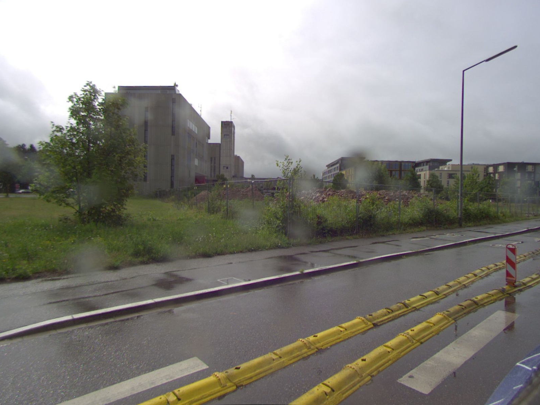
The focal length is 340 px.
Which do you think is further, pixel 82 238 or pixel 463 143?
pixel 463 143

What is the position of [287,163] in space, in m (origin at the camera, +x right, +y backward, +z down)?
(0.57, -11.34, -1.26)

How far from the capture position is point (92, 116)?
13.1 meters

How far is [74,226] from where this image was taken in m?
11.1

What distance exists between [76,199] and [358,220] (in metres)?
10.9

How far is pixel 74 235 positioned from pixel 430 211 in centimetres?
1573

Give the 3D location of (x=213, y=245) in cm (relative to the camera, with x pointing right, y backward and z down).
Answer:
(-141, -836, 103)

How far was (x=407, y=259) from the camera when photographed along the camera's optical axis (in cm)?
888

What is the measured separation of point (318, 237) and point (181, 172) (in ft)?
234

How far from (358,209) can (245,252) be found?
7.71 meters

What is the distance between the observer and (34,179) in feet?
38.4

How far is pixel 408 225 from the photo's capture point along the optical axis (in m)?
15.6

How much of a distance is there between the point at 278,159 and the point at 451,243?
646 centimetres

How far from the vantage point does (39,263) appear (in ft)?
19.3

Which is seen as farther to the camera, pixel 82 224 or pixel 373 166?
pixel 373 166

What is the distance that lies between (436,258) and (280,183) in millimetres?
5311

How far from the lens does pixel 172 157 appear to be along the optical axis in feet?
250

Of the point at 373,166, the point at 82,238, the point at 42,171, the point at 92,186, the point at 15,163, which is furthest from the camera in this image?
the point at 373,166

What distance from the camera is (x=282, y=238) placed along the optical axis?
9.81m

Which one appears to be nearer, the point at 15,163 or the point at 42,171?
the point at 42,171

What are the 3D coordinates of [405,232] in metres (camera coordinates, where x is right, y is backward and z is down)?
(5.61, -14.16, 1.20)

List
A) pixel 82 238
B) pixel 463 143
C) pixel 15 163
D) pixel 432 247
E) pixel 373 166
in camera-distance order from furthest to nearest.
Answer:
pixel 373 166 → pixel 15 163 → pixel 463 143 → pixel 432 247 → pixel 82 238

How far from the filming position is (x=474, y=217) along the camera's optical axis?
832 inches
